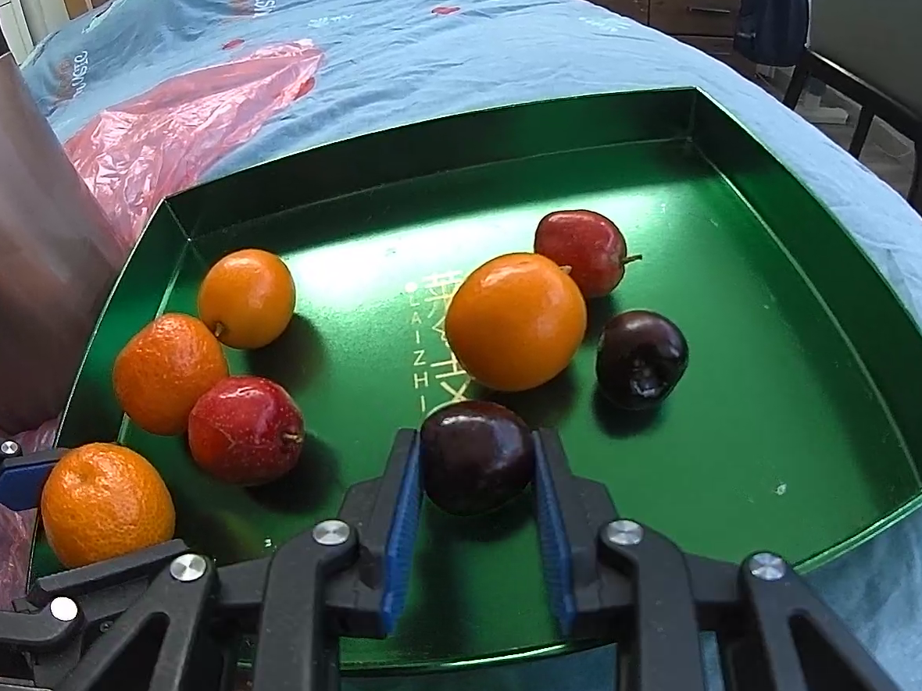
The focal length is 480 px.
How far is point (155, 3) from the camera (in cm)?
78.3
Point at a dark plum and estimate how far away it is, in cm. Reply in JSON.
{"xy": [478, 452], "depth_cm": 10.9}
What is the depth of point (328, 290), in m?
0.195
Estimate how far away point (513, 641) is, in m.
0.102
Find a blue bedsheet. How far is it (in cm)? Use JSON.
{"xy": [373, 5], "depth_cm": 66.8}
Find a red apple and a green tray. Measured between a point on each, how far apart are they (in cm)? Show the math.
Red apple: at (577, 252), depth ≈ 15.6 cm
Green tray: at (840, 292), depth ≈ 14.4 cm
Difference in the image plane ≈ 10.5 cm
Depth difference = 15.6 − 14.4 = 1.2 cm
Straight-line distance = √(difference in the image plane² + depth difference²) = √(10.5² + 1.2²) = 10.6 cm
